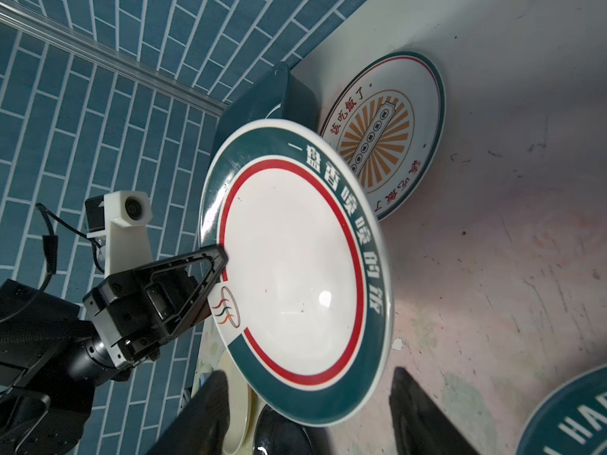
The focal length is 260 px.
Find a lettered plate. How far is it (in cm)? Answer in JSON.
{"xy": [301, 295], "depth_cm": 16.2}
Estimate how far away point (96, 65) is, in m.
0.611
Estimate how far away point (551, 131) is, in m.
0.177
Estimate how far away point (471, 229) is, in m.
0.206
